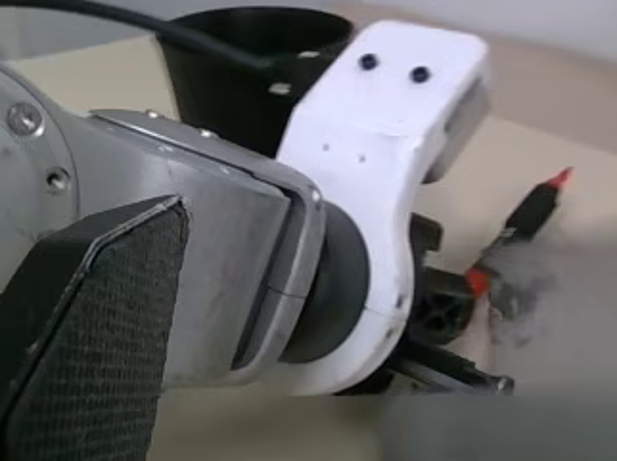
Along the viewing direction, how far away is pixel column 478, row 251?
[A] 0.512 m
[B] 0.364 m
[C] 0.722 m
[B] 0.364 m
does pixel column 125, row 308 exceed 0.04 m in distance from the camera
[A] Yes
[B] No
[A] Yes
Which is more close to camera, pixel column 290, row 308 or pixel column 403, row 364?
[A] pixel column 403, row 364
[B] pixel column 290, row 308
[B] pixel column 290, row 308
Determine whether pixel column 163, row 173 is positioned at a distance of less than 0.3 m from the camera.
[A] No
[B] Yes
[B] Yes
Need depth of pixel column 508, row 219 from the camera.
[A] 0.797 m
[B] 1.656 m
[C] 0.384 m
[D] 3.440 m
[C] 0.384 m
